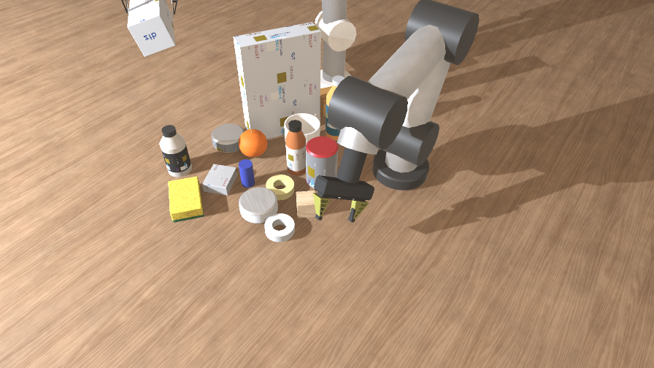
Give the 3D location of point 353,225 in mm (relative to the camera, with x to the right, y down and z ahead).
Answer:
(59, 93, 978)

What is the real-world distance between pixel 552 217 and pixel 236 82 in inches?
37.69

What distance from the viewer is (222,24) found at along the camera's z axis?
164.1cm

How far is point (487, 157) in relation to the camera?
3.774ft

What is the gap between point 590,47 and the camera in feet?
5.194

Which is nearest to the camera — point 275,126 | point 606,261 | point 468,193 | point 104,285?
point 104,285

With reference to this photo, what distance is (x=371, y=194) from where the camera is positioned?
2.897ft

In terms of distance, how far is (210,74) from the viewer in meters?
1.400

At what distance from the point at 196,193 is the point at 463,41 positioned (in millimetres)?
651

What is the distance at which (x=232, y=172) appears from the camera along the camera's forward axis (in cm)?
105.2

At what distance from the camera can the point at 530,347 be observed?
791mm

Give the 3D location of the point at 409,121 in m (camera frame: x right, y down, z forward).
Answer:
(0.180, -0.136, 0.967)

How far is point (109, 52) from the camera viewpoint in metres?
1.478

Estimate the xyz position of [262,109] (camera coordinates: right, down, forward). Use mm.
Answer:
(-162, -186, 1110)

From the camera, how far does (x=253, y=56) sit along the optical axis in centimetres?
100.1

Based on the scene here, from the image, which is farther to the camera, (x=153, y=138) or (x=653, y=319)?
(x=153, y=138)

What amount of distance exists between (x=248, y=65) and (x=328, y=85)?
1.149 ft

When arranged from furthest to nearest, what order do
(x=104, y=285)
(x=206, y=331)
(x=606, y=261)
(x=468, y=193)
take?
(x=468, y=193), (x=606, y=261), (x=104, y=285), (x=206, y=331)

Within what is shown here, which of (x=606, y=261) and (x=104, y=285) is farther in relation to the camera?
(x=606, y=261)

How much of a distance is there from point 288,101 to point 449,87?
0.546 meters

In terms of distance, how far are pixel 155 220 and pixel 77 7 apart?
1212 mm

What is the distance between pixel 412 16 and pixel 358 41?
71.2cm
